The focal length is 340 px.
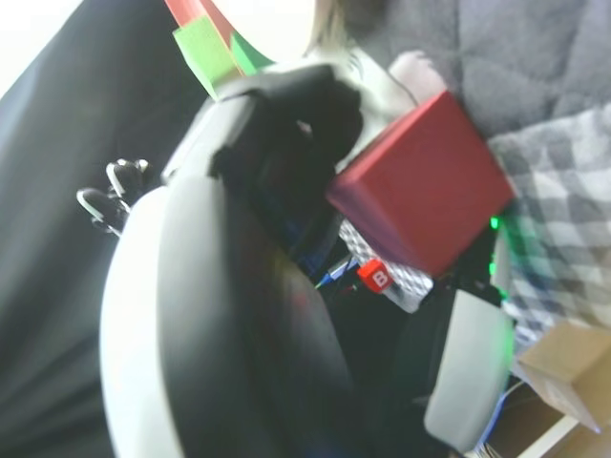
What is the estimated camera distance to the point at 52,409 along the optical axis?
1.857 ft

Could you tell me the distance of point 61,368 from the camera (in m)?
0.57

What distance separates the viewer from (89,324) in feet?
1.90

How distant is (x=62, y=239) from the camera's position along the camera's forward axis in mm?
551

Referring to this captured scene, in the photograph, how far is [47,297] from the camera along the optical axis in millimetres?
555

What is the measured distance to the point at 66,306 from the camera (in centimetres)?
56.5

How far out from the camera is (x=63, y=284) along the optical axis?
22.03 inches
